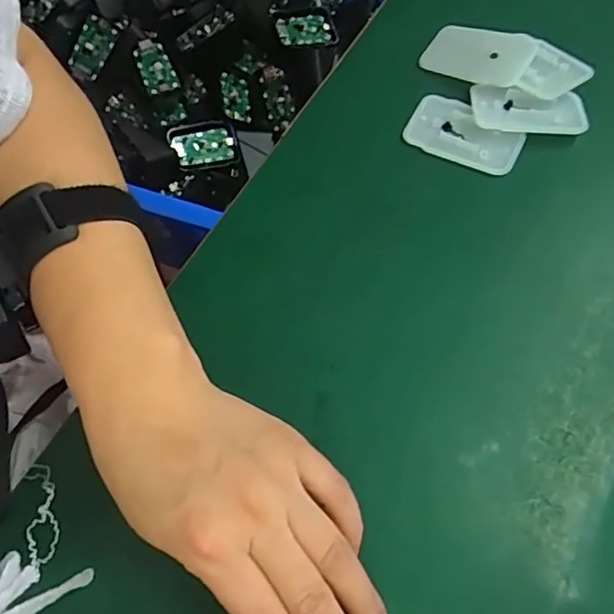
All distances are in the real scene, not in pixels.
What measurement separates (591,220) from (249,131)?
0.35 metres

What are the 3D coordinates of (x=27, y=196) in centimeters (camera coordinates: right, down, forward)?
(-12.8, -5.0, 25.1)

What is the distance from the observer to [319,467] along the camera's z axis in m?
0.23

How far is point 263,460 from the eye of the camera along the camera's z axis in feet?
0.73

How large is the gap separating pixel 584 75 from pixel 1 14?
1.026 ft

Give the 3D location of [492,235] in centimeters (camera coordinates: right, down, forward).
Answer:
(11.0, -4.2, 32.6)

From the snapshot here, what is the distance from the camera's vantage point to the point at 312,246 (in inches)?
13.52

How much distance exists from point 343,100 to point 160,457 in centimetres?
24.8

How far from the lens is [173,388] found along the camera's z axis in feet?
0.75

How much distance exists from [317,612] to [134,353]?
125 mm

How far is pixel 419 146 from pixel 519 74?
71 mm

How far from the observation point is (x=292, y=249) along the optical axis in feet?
1.13

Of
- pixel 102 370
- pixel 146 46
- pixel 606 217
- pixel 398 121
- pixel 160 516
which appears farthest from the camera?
pixel 146 46

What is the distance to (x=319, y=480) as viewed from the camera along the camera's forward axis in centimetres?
23.3

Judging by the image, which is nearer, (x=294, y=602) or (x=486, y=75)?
(x=294, y=602)

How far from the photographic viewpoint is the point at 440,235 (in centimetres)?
33.4

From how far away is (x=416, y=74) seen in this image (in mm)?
357

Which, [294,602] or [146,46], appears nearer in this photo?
[294,602]

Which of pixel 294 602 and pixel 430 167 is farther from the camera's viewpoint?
pixel 430 167

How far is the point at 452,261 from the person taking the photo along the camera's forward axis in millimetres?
333

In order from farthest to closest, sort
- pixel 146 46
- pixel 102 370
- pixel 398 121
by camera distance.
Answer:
pixel 146 46 → pixel 398 121 → pixel 102 370

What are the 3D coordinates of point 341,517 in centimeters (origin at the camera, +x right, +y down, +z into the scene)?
(1.5, 8.9, 23.2)

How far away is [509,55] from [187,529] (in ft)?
1.05
